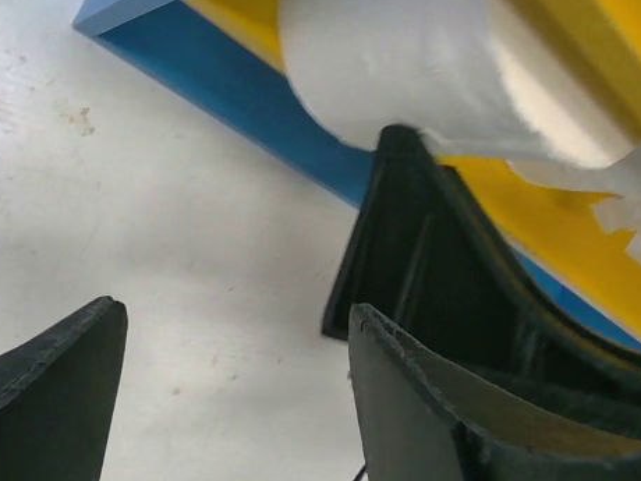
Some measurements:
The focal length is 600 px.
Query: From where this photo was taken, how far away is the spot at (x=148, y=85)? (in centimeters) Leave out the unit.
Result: 35.4
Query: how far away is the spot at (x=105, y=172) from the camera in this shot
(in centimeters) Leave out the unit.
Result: 34.7
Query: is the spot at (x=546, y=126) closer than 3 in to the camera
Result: no
